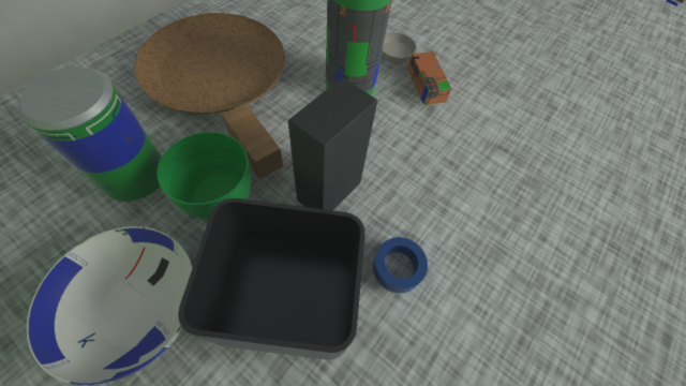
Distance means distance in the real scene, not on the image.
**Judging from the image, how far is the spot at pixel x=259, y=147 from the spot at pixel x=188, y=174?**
8 cm

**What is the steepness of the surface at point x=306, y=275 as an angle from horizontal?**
0 deg

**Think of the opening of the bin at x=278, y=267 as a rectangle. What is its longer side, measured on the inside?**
12 cm

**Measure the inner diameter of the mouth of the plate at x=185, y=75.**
18 cm

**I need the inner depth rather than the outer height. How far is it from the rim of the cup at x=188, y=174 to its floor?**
6 cm

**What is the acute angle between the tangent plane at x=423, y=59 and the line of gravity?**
90 deg

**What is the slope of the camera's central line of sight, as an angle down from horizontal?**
61 deg

